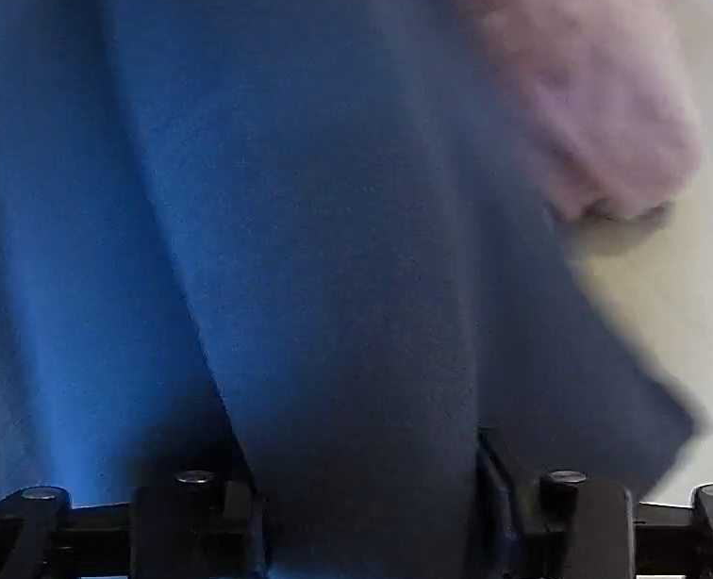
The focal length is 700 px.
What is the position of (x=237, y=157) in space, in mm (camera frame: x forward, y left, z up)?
(119, 21, 23)

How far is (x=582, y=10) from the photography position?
597 mm

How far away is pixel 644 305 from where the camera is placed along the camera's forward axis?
0.55m

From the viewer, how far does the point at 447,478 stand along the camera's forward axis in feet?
0.38

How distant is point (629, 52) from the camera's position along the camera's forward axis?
615 millimetres

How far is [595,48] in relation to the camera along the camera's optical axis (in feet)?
1.99

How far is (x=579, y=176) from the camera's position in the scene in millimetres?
650

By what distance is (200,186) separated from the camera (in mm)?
119

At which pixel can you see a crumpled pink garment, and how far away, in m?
(572, 24), 0.599 m

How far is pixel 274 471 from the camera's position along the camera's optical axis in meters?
0.11
